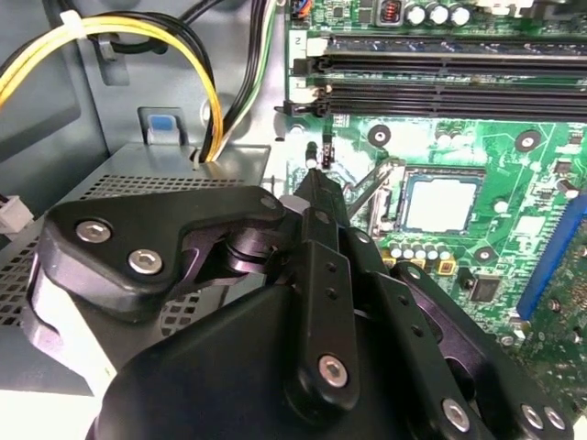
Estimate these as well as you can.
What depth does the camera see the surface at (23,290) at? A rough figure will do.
I'd say 11 cm.

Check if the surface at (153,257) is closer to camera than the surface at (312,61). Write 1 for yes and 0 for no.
1

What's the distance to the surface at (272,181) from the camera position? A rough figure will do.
22 cm or so.

